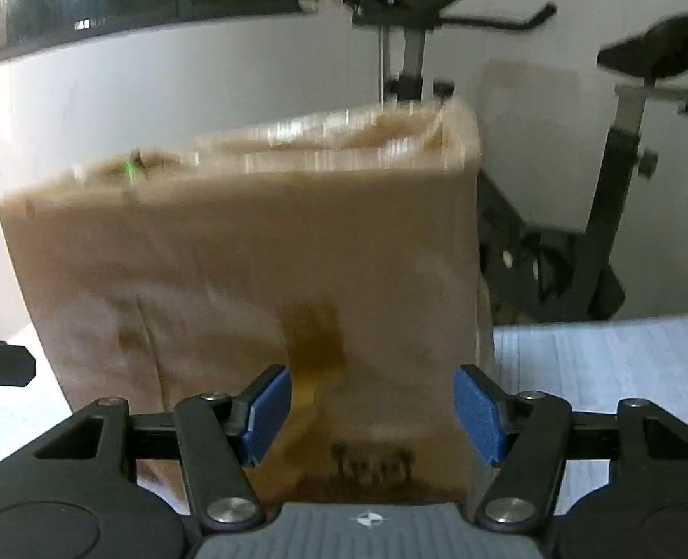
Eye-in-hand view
> Locate the box and estimate the distance from the camera (centimeters). (Use 'null' if it's out of view.)
(247, 282), 21.7 centimetres
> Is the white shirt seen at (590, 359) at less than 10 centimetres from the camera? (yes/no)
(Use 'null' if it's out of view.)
null
> How far into the scene is the point at (148, 92), counting from the camera?
110.5 centimetres
